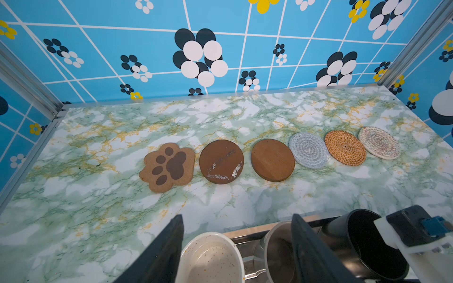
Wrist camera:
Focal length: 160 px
How much further along its pointing direction must the tool tip go to reach the level of the paw coaster at (x=167, y=170) in cm? 23.3
Where does the paw coaster at (x=167, y=170) sit, left or right, with respect to the gripper? left
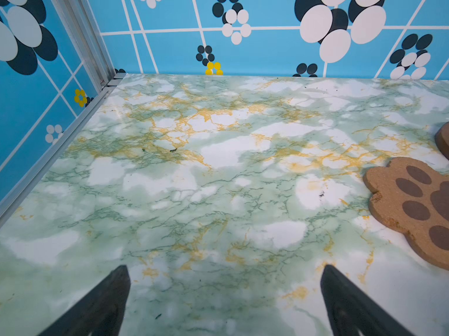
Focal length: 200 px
How much further along its pointing direction must the tool tip go to reach the level of the paw coaster at (x=436, y=207) in cm? 8.8
Where does the paw coaster at (x=436, y=207) sit, left or right, with respect to the gripper? right
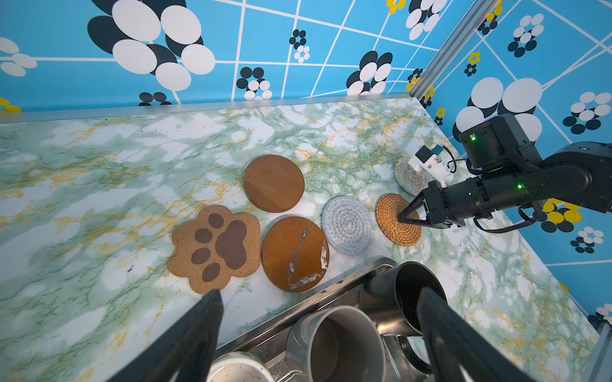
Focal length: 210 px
How much further along its pointing direction must the tool tip go to reach the level of the brown paw-shaped coaster at (x=217, y=242) in cm? 18.2
Where does the brown paw-shaped coaster at (x=217, y=242) sit, left or right, with respect to the gripper? left
